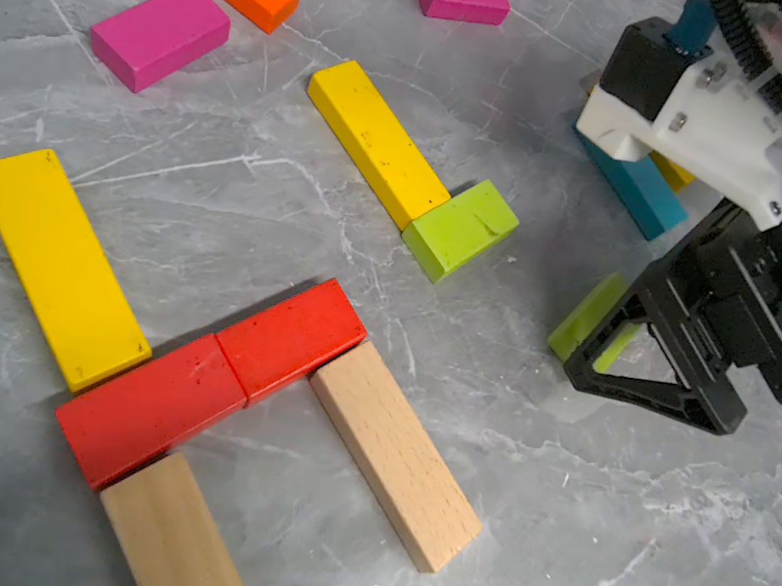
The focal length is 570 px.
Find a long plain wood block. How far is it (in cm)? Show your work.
Position in the image: (365, 403)
Edge pixels: (339, 358), (455, 555)
Span in pixels = sqrt((455 - 339)**2 + (555 - 358)**2) = 229 px
Real span ~ 9.0 cm
Distance from the camera = focal length * real span / span in pixels = 570 * 9.0 / 229 = 22.4 cm
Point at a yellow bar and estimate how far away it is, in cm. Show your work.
Position in the image: (87, 322)
Edge pixels: (10, 158), (112, 374)
Span in pixels = sqrt((112 - 10)**2 + (374 - 158)**2) = 239 px
Real span ~ 9.1 cm
Distance from the camera = focal length * real span / span in pixels = 570 * 9.1 / 239 = 21.7 cm
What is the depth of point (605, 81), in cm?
24.0
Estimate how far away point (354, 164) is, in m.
0.30
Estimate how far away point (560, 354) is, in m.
0.30
